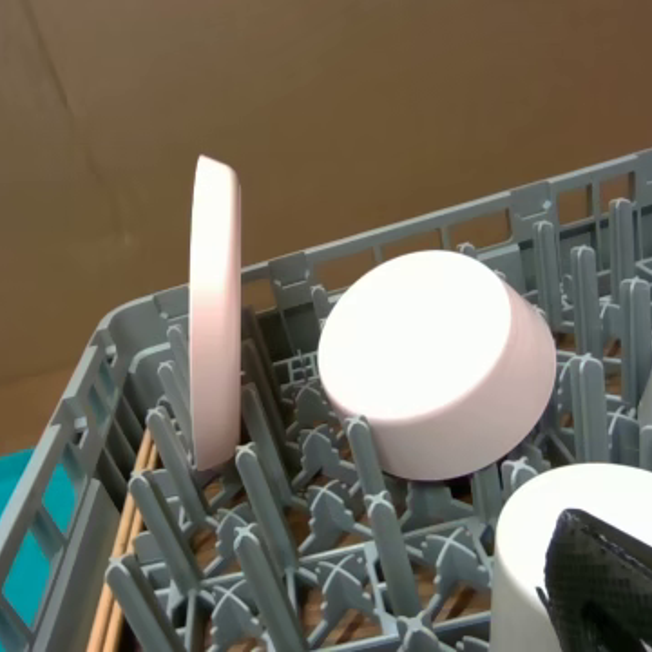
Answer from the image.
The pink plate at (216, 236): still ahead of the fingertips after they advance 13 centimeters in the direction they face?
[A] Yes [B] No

A

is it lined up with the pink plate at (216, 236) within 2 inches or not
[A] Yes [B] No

A

